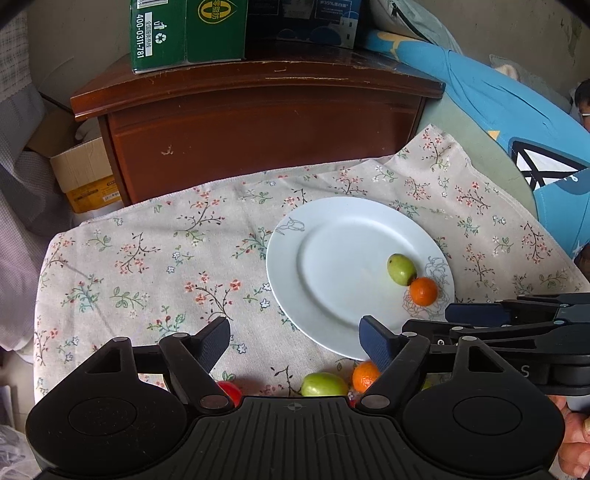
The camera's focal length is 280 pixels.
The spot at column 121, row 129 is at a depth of 22.8 cm.
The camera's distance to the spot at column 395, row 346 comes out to 9.8 cm.
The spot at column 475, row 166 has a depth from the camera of 32.3 cm.
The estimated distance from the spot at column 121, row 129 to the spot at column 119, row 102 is 3.9 cm.
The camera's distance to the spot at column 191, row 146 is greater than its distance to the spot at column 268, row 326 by 5.2 cm.
